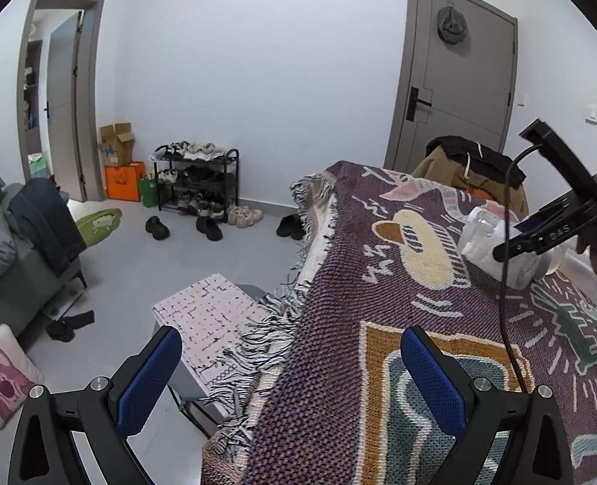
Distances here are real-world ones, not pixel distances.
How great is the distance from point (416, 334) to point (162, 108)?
7.345 feet

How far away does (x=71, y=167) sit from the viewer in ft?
5.90

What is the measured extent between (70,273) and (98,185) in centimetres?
146.7

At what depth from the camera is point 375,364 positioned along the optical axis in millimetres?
170

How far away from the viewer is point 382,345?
0.605ft

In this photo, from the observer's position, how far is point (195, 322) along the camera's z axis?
1.824 feet

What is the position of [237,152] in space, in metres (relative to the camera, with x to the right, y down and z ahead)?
(-0.432, -0.643, 1.759)

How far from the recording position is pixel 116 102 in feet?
5.49

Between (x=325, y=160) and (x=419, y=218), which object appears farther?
(x=325, y=160)

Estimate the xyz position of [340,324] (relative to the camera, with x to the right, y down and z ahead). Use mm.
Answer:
(29, 56, 173)

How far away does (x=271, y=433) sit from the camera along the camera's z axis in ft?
0.32

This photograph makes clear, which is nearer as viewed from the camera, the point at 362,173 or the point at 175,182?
the point at 362,173

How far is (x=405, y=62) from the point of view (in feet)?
4.26

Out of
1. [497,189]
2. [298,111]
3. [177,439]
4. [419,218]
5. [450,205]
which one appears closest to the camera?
[419,218]

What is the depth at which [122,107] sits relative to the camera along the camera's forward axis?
1.70 meters

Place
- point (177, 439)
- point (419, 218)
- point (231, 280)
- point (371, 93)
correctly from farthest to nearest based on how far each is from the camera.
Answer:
point (371, 93) → point (231, 280) → point (177, 439) → point (419, 218)

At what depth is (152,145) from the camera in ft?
6.12

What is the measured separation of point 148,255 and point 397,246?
150.9 cm

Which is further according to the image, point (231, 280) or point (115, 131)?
point (115, 131)

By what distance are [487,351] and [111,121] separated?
2.76 metres

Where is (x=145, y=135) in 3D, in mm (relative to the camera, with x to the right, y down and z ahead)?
(-1289, -924, 1825)

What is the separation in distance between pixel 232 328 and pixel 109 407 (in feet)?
1.77

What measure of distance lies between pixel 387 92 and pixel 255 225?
1.31 metres
